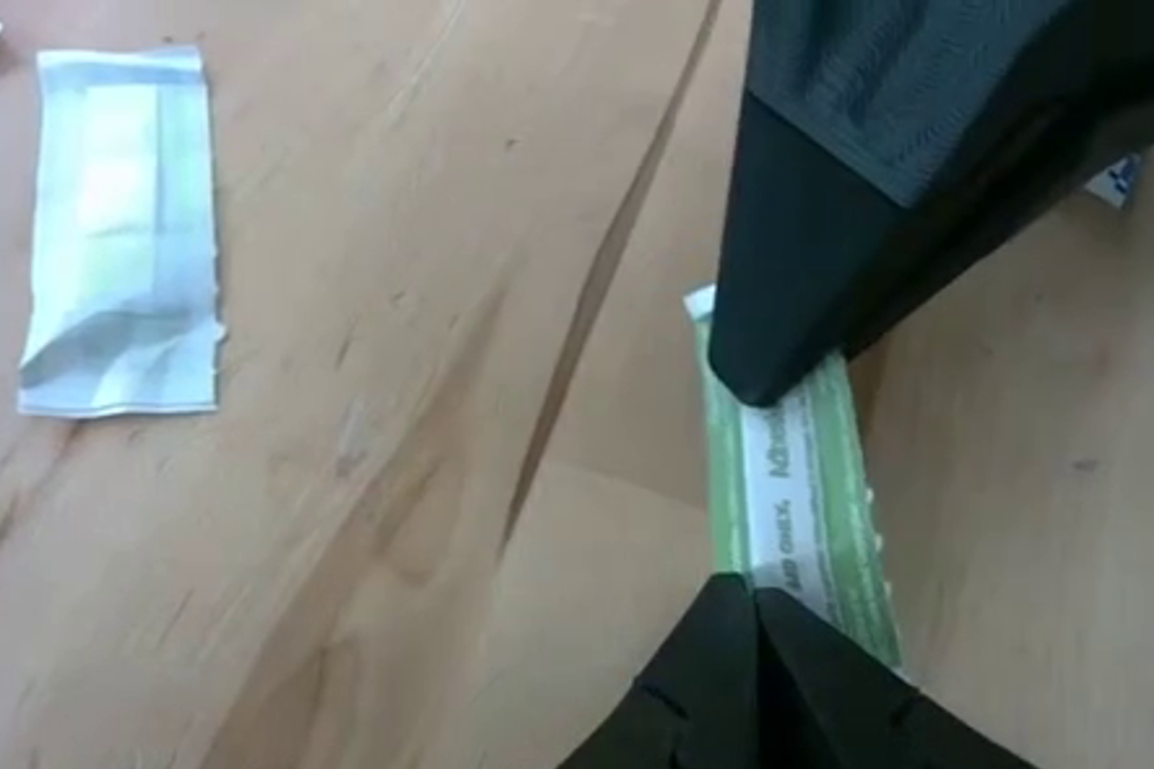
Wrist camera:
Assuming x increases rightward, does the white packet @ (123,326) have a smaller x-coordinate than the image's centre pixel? yes
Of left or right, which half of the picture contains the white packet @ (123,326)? left
